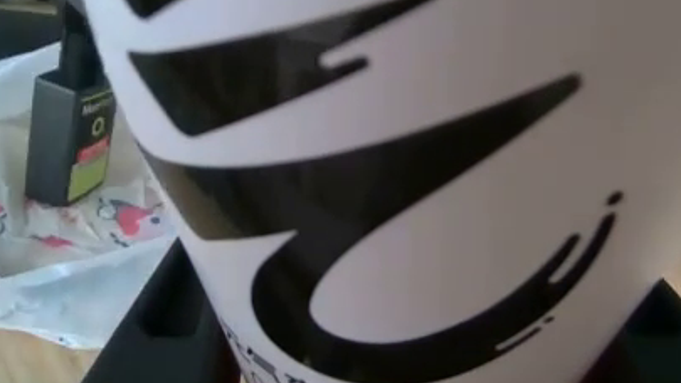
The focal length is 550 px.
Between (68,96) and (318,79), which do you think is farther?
(68,96)

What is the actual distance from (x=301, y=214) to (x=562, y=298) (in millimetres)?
30

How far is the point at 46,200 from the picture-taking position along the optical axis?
42.8 cm

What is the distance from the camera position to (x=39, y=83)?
393 millimetres

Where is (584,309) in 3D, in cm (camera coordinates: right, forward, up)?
(2.8, 6.2, -1.4)

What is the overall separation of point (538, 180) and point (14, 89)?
48.2 centimetres

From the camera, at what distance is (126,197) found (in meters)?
0.466

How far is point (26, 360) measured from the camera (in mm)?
303

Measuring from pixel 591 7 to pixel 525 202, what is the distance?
0.059 feet

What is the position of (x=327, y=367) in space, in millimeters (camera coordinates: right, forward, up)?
(-2, 68, -22)

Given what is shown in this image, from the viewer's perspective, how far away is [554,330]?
0.063 metres

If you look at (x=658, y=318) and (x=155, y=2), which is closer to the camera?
(x=155, y=2)

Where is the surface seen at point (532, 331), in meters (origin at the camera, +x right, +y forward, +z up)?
(0.022, 0.063, -0.016)

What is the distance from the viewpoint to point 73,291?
12.57 inches

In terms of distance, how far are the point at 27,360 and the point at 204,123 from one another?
314mm

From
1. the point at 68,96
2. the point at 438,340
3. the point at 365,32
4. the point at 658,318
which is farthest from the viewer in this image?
the point at 68,96

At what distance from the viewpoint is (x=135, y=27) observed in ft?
0.159

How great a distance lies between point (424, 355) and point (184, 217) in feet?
0.105

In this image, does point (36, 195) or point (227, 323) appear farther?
point (36, 195)

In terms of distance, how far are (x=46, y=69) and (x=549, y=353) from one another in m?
0.475

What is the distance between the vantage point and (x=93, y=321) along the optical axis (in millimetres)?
317

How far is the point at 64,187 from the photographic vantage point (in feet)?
1.389

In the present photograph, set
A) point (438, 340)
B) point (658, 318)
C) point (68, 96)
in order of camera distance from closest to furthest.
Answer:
point (438, 340) → point (658, 318) → point (68, 96)
